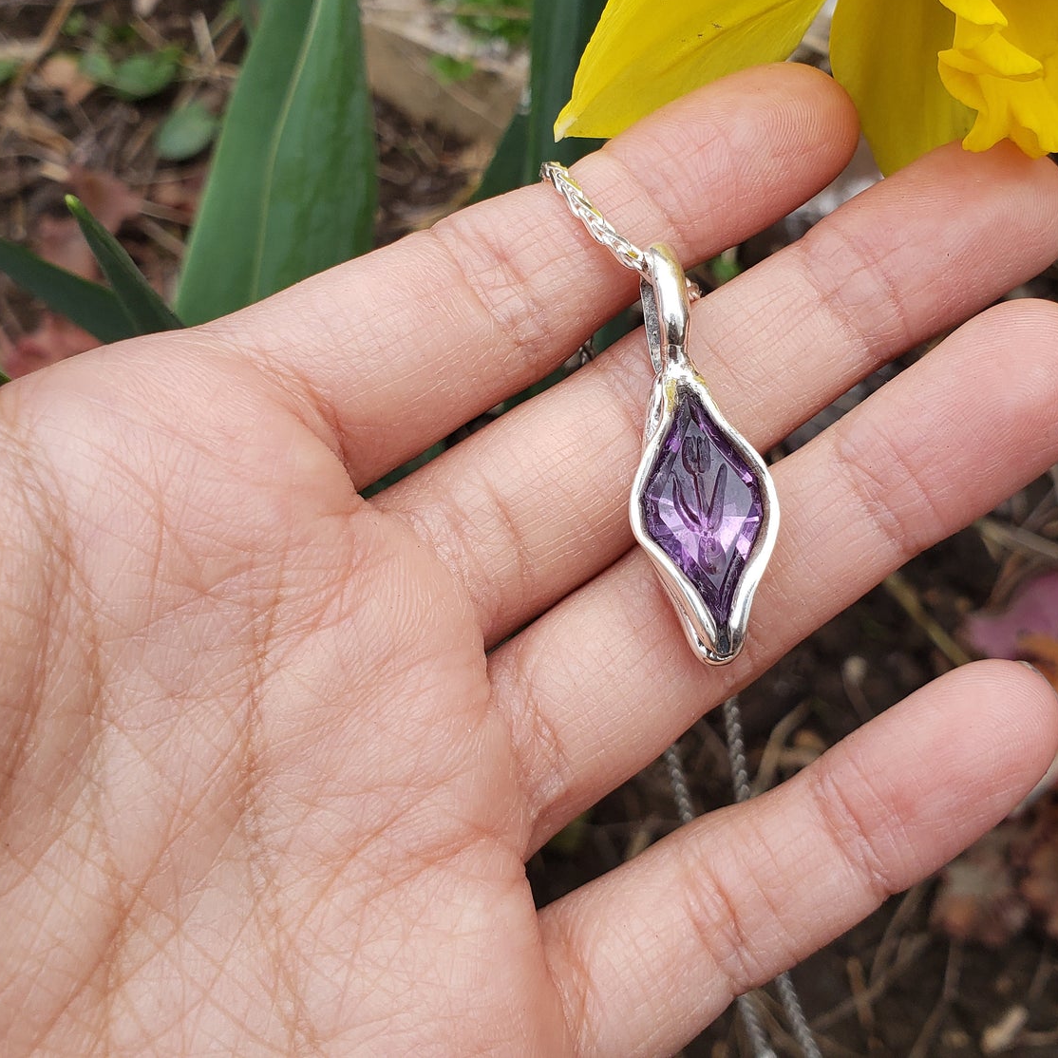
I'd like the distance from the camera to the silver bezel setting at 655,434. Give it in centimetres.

18.7

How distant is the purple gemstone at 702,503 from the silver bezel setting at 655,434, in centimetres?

0.9

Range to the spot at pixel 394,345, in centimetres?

18.6

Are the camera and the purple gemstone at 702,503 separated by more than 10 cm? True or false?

true

